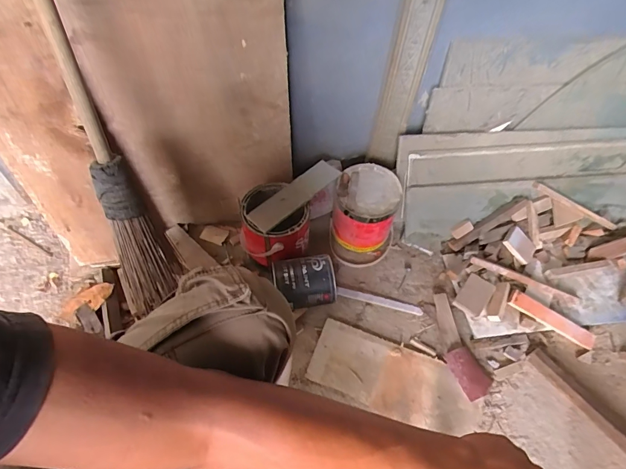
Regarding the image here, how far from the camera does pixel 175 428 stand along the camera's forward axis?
248 millimetres

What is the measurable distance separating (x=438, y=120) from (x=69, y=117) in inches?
29.85

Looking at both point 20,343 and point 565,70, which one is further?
point 565,70

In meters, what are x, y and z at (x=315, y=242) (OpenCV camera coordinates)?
(0.006, 0.020, 1.026)

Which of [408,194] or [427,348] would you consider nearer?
[427,348]

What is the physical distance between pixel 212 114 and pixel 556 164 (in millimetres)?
826

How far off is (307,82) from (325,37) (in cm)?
10.8

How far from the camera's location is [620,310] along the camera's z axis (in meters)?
0.885

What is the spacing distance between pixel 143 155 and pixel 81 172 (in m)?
0.124

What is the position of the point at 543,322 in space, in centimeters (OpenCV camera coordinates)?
(50.8, 19.3, 84.7)

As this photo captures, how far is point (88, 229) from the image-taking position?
0.844 meters

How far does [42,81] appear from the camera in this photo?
2.083 ft

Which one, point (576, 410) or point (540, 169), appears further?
point (540, 169)

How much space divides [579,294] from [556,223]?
17.7cm

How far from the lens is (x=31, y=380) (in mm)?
205

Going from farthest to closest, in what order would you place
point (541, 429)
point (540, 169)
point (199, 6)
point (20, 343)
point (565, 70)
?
point (540, 169) → point (565, 70) → point (541, 429) → point (199, 6) → point (20, 343)

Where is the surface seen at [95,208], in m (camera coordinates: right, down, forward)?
(-0.456, -0.054, 0.807)

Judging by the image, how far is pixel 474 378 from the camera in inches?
30.07

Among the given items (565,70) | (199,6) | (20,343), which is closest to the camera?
(20,343)

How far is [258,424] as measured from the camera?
0.907ft

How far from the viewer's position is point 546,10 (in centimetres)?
77.0

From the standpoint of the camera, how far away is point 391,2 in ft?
2.883

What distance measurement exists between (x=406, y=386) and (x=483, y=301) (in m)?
0.270
